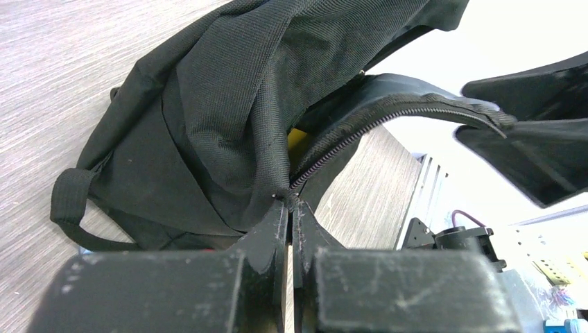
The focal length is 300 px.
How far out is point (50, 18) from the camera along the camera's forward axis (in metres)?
0.402

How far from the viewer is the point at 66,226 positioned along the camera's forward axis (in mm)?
305

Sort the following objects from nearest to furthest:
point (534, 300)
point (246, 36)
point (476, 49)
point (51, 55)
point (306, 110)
point (246, 36) < point (306, 110) < point (51, 55) < point (476, 49) < point (534, 300)

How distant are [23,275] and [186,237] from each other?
0.148 meters

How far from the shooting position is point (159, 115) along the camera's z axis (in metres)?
0.219

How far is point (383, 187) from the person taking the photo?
61.3 centimetres

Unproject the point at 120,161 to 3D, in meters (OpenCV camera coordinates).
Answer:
(-0.156, -0.005, 0.267)

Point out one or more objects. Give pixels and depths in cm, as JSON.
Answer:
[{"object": "bag", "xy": [222, 104], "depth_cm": 15.5}, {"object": "zipper", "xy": [290, 200], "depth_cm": 13.5}]

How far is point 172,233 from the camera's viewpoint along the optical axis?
33.8cm

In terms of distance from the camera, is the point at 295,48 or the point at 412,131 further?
the point at 412,131

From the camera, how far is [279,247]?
0.279ft

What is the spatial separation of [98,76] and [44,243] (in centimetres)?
22.5

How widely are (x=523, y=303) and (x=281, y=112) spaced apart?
2.703 ft

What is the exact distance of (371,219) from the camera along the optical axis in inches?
21.85

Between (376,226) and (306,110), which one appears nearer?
(306,110)

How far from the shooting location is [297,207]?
122mm

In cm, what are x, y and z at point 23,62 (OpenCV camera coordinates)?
(-33.0, -12.8, 36.1)

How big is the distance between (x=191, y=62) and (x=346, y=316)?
0.545ft
